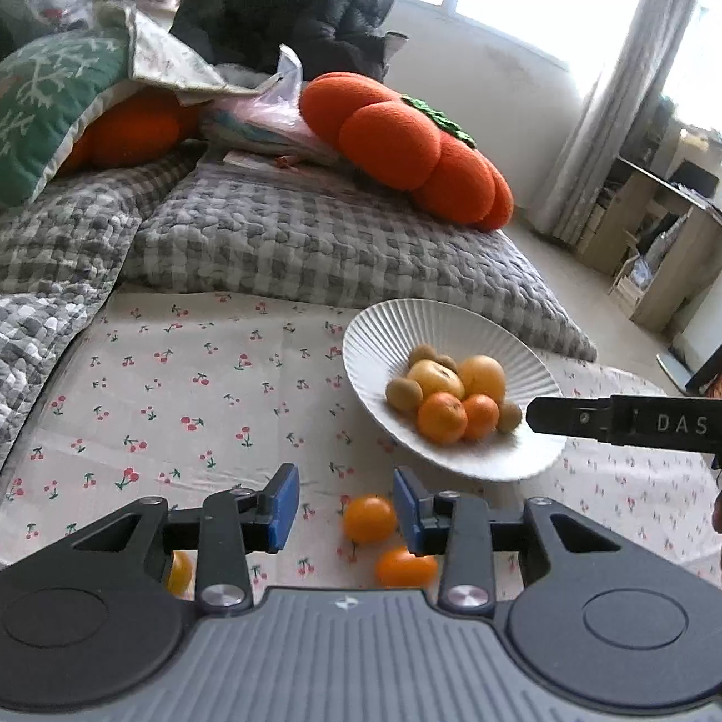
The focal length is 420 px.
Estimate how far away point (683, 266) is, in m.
1.449
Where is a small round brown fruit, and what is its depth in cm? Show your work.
Pixel: (402, 392)
Edge pixels: (385, 390), (423, 400)
Span in the image = √((423 - 385)² + (400 - 390)²) = 39 px
True span ≈ 2.9 cm
Distance from the camera = focal length · true span / span in the image = 420 · 2.9 / 39 = 31.2 cm
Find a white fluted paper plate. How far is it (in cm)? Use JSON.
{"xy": [381, 337], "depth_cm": 37.2}
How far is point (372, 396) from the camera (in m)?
0.312
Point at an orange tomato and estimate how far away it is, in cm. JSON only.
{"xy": [369, 517], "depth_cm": 25.0}
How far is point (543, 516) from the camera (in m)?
0.085
